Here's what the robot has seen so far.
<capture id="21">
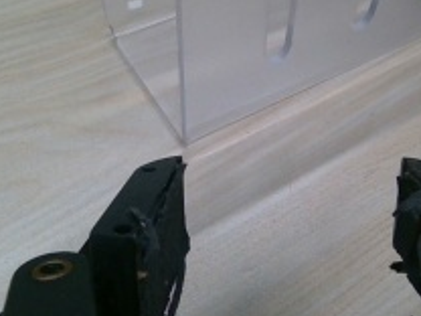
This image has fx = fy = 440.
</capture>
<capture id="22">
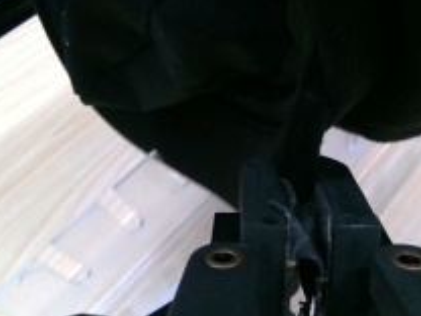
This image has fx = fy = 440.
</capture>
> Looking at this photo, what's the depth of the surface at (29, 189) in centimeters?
33.0
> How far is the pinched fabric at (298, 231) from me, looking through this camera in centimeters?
9.3
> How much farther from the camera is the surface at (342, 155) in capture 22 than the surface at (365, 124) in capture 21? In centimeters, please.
11.5
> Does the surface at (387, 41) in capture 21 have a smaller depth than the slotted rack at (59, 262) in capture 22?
yes
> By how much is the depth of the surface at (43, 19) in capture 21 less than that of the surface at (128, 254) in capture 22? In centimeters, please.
5.6
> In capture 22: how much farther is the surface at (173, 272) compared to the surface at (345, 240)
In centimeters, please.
17.8
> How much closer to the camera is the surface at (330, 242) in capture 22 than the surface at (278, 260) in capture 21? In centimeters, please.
5.7
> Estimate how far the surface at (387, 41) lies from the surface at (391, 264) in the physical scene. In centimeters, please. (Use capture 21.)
9.8
